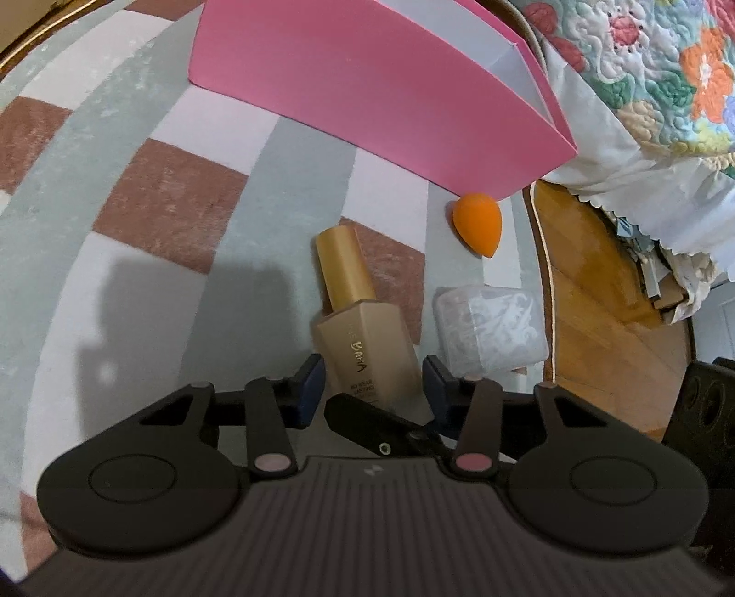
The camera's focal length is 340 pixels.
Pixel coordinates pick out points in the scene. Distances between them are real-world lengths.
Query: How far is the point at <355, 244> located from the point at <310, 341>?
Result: 5.6 centimeters
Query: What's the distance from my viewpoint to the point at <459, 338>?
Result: 20.4 centimeters
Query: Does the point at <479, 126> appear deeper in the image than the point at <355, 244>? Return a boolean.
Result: True
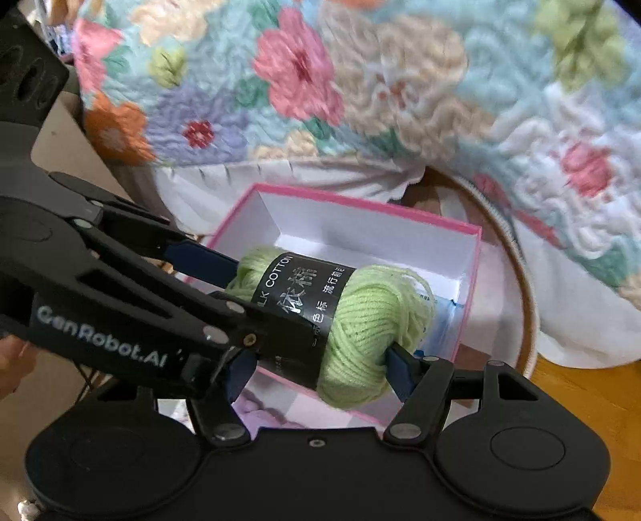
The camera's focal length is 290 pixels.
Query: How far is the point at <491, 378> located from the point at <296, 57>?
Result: 34.3 centimeters
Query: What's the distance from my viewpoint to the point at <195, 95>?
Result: 31.6 centimeters
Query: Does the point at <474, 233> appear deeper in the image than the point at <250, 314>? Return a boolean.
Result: True
